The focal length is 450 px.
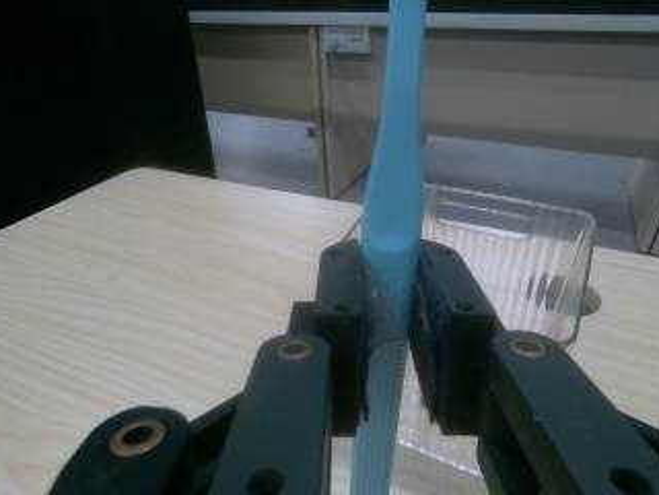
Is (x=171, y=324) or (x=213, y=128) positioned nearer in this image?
(x=171, y=324)

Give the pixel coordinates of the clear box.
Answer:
[515, 256]

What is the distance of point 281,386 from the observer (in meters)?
0.061

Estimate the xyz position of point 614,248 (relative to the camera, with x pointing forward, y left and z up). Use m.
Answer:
(1.460, -0.957, -0.004)

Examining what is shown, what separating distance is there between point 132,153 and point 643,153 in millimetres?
1545

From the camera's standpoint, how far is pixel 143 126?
1.391 metres

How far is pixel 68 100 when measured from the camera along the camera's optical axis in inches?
47.57

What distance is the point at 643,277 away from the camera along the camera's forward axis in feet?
1.154

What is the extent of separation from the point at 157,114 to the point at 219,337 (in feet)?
3.985

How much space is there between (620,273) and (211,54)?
1.706 metres

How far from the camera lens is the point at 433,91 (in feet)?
4.782

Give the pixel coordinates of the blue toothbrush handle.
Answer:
[390, 186]

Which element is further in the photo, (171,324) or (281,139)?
(281,139)

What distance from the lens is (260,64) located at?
1651mm

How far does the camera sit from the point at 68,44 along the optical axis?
3.859 feet

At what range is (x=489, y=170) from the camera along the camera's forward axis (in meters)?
2.003

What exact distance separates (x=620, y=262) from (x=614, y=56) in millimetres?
1107

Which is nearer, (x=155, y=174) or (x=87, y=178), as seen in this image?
(x=155, y=174)

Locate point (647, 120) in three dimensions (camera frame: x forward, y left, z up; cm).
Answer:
(122.3, -89.9, 35.8)
